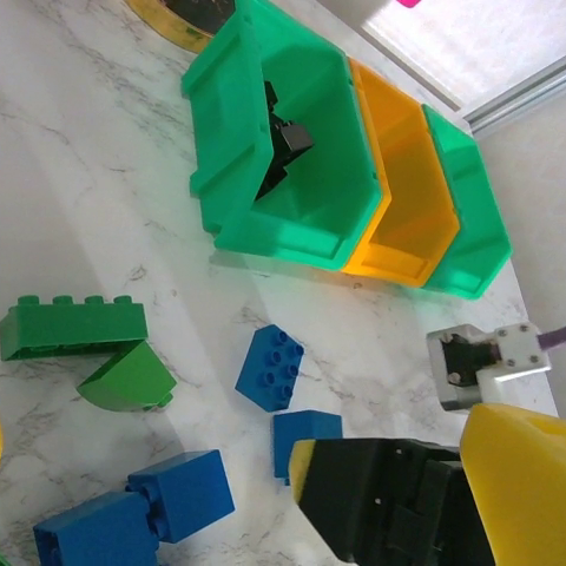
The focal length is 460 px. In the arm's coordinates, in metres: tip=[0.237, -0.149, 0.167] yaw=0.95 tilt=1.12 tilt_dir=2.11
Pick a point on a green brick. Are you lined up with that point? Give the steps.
Green brick: at (94, 327)
Spot straight below the gripper: (10, 462)
Error right in the picture ≈ 0.017 m
Error up in the picture ≈ 0.060 m
Picture right, in the arm's axes = (cos(yaw), sin(yaw)) = (cos(0.95), sin(0.95)) = (0.582, 0.813)
Picture up, in the arm's axes = (-sin(yaw), cos(yaw)) = (-0.813, 0.582)
Move = error right × picture right + error up × picture up = 0.017 × (0.582, 0.813) + 0.060 × (-0.813, 0.582) = (-0.039, 0.049) m
Target = tip + move = (0.237, -0.149) + (-0.039, 0.049) = (0.198, -0.100) m
Length of the move = √((-0.039)² + 0.049²) = 0.063 m
Lined up (within 0.02 m)? 0.063 ≥ 0.02, so no
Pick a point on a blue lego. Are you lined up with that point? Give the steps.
Blue lego: at (268, 376)
Spot straight below the gripper: (10, 462)
Error right in the picture ≈ 0.137 m
Error up in the picture ≈ 0.059 m
Picture right, in the arm's axes = (cos(yaw), sin(yaw)) = (cos(0.95), sin(0.95)) = (0.582, 0.813)
Picture up, in the arm's axes = (-sin(yaw), cos(yaw)) = (-0.813, 0.582)
Move = error right × picture right + error up × picture up = 0.137 × (0.582, 0.813) + 0.059 × (-0.813, 0.582) = (0.032, 0.146) m
Target = tip + move = (0.237, -0.149) + (0.032, 0.146) = (0.269, -0.003) m
Length of the move = √(0.032² + 0.146²) = 0.149 m
Lined up (within 0.02 m)? 0.149 ≥ 0.02, so no
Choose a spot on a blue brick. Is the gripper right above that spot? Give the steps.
Blue brick: at (186, 489)
Spot straight below the gripper: (10, 462)
Error right in the picture ≈ 0.074 m
Error up in the picture ≈ -0.009 m
Picture right, in the arm's axes = (cos(yaw), sin(yaw)) = (cos(0.95), sin(0.95)) = (0.582, 0.813)
Picture up, in the arm's axes = (-sin(yaw), cos(yaw)) = (-0.813, 0.582)
Move = error right × picture right + error up × picture up = 0.074 × (0.582, 0.813) + (-0.009) × (-0.813, 0.582) = (0.050, 0.055) m
Target = tip + move = (0.237, -0.149) + (0.050, 0.055) = (0.287, -0.094) m
Length of the move = √(0.050² + 0.055²) = 0.074 m
Lined up (within 0.02 m)? 0.074 ≥ 0.02, so no
